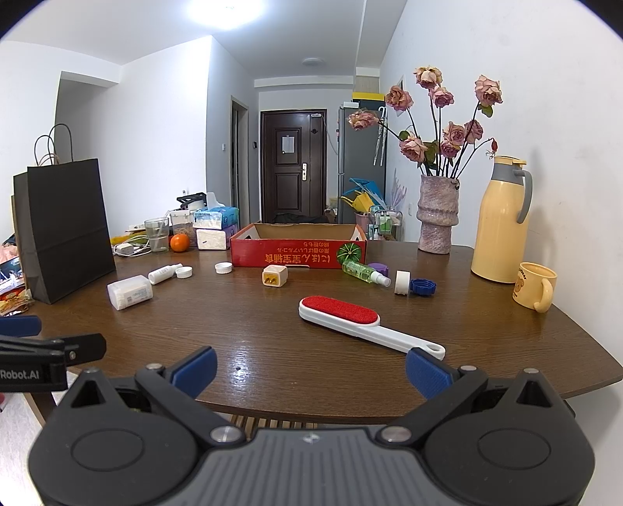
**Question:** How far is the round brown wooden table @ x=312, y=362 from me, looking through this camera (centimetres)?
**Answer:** 36

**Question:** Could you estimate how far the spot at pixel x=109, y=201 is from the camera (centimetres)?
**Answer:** 302

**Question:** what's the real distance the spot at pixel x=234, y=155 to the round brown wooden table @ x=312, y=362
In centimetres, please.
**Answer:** 421

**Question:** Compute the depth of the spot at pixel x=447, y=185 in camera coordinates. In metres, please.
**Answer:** 0.76

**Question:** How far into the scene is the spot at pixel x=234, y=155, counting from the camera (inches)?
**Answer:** 154

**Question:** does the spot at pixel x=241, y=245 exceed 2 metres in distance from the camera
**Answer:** no

